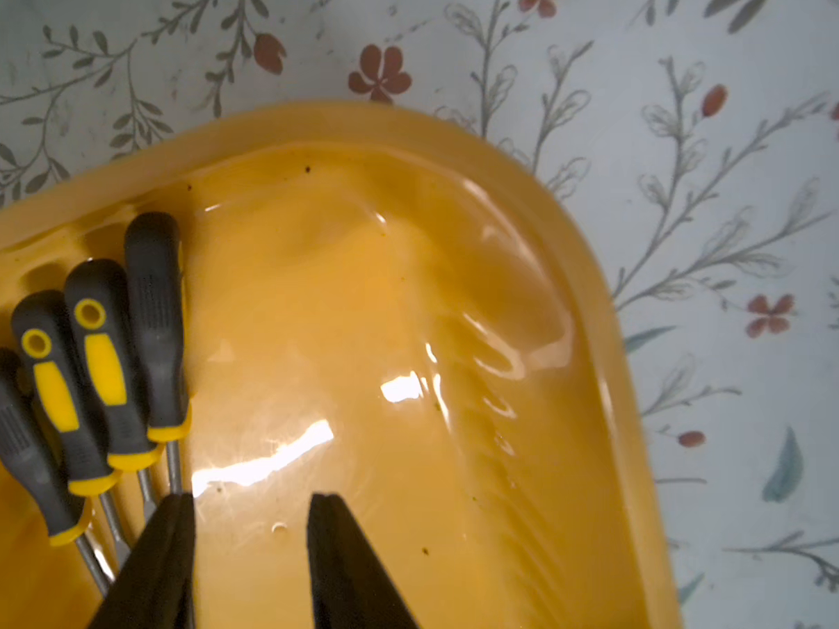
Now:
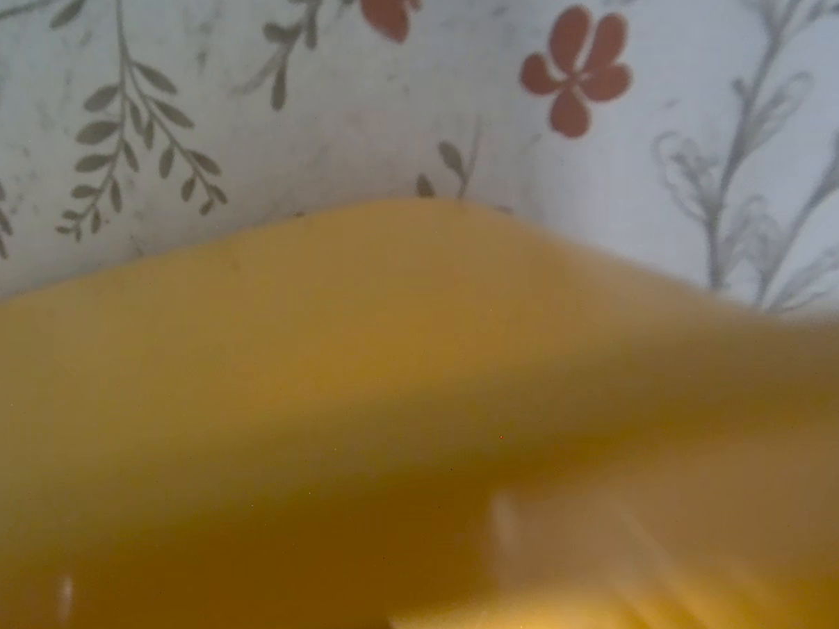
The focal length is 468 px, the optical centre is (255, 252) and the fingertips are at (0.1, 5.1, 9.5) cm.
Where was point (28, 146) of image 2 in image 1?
[85, 152]
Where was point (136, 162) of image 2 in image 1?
[142, 154]
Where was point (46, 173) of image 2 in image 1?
[93, 165]
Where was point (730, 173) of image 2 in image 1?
[484, 124]
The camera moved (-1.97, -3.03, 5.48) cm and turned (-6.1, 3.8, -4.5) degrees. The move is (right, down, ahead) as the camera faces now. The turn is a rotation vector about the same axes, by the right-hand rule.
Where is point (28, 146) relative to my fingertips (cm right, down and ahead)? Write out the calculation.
Same point in image 1: (85, 152)
Lens distortion: small
With the camera's turn undone = (85, 152) rotated by (6.1, -3.8, 4.5) degrees = (54, 80)
Disparity in y = 80 − 146 = -66 px
Pixels from centre = 80 − 252 = -172 px
Depth = (focal length × move down − pixels from centre × move ahead) ÷ disparity = (468 × (-3.03) − (-172) × 5.48) ÷ (-66) = (-1418.04 − (-942.56)) ÷ (-66) = -475.48 ÷ (-66) = 7.2 cm
Right of the camera = (x − centre x) × depth ÷ focal length = (28 − 255) × 7.2 ÷ 468 = -3.5 cm
Down from the camera = (y − centre y) × depth ÷ focal length = (146 − 252) × 7.2 ÷ 468 = -1.6 cm
Offset = (right, down, depth) − fingertips = (-3.5, -1.6, 7.2) − (0.1, 5.1, 9.5) = (-3.6, -6.7, -2.3) cm
If I closed now, would that point be between the fingertips? no
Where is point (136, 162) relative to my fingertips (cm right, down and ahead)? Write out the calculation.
Same point in image 1: (142, 154)
Lens distortion: small, but non-square pixels can throw off triangulation
Estimated depth ≈ 7.7 cm
Right of the camera = (x − centre x) × depth ÷ focal length = (136 − 255) × 7.7 ÷ 468 = -2.0 cm
Down from the camera = (y − centre y) × depth ÷ focal length = (162 − 252) × 7.7 ÷ 468 = -1.5 cm
Offset = (right, down, depth) − fingertips = (-2.0, -1.5, 7.7) − (0.1, 5.1, 9.5) = (-2.1, -6.6, -1.8) cm
If I closed now, would that point be between the fingertips? no
